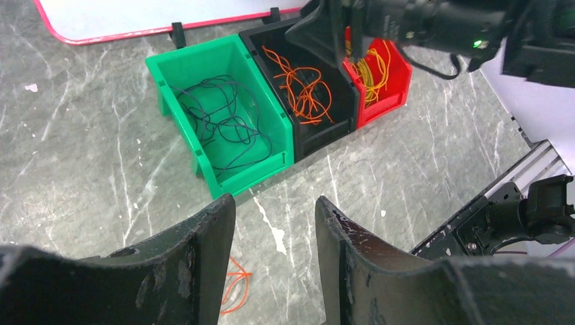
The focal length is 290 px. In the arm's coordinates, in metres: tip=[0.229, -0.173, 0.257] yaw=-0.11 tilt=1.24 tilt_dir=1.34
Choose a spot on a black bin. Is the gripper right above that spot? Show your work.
Black bin: at (314, 137)
Going straight down, the gripper lands at: (215, 237)
Error right in the picture ≈ 0.116 m
Error up in the picture ≈ 0.137 m
Picture right, in the arm's axes = (cos(yaw), sin(yaw)) = (cos(-0.11), sin(-0.11)) = (0.994, -0.110)
Picture up, in the arm's axes = (-sin(yaw), cos(yaw)) = (0.110, 0.994)
Move = error right * picture right + error up * picture up = 0.116 * (0.994, -0.110) + 0.137 * (0.110, 0.994) = (0.130, 0.123) m
Target = tip + move = (0.229, -0.173) + (0.130, 0.123) = (0.359, -0.050) m
Length of the move = sqrt(0.130^2 + 0.123^2) = 0.179 m
Lined up (within 0.02 m)? 0.179 >= 0.02, so no
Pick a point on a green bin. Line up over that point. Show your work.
Green bin: at (182, 67)
Going straight down, the gripper lands at: (215, 237)
Error right in the picture ≈ -0.065 m
Error up in the picture ≈ 0.195 m
Picture right, in the arm's axes = (cos(yaw), sin(yaw)) = (cos(-0.11), sin(-0.11)) = (0.994, -0.110)
Picture up, in the arm's axes = (-sin(yaw), cos(yaw)) = (0.110, 0.994)
Move = error right * picture right + error up * picture up = -0.065 * (0.994, -0.110) + 0.195 * (0.110, 0.994) = (-0.043, 0.201) m
Target = tip + move = (0.229, -0.173) + (-0.043, 0.201) = (0.186, 0.028) m
Length of the move = sqrt((-0.043)^2 + 0.201^2) = 0.206 m
Already lined up (within 0.02 m)? 0.206 >= 0.02, so no
